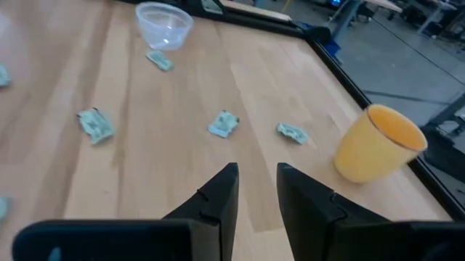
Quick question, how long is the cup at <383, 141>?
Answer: It's 120 millimeters long.
